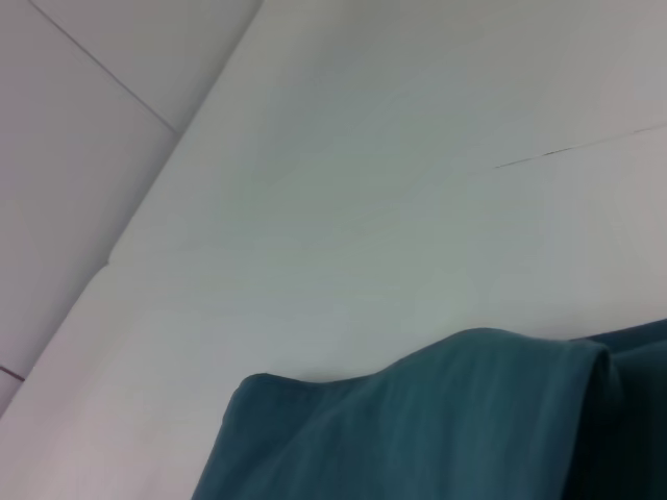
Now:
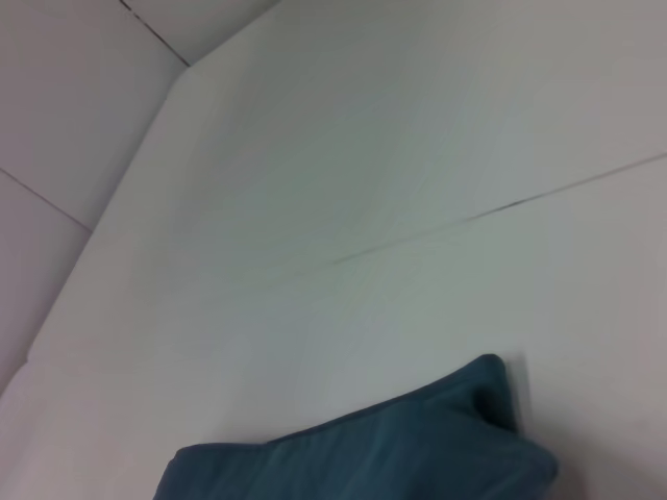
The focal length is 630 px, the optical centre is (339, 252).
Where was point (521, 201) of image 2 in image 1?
out of view
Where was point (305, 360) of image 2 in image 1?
[460, 279]
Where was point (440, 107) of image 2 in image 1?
out of view
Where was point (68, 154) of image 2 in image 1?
[162, 50]
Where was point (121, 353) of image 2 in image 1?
[216, 260]
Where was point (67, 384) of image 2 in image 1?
[153, 289]
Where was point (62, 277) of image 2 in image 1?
[147, 181]
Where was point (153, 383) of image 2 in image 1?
[256, 293]
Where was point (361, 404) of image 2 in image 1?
[549, 335]
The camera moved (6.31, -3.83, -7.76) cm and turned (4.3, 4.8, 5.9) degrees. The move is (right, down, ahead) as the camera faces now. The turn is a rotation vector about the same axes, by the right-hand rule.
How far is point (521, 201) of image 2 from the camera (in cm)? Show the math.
Match in image 1: out of view, so can't triangulate
Depth: about 38.2 cm
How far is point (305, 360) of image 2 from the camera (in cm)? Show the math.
Match in image 1: (460, 279)
Lens distortion: small
Without the rotation = (460, 279) rotated by (-4.3, -4.8, -5.9) degrees = (411, 316)
Parallax in x = 411 - 305 = 106 px
Pixels from centre = 411 - 339 = 72 px
Depth = (focal length * move right - pixels from centre * move ahead) / parallax = (630 * 6.31 - 72 * (-7.76)) / 106 = (3975.3 - (-558.72)) / 106 = 4534.02 / 106 = 42.8 cm
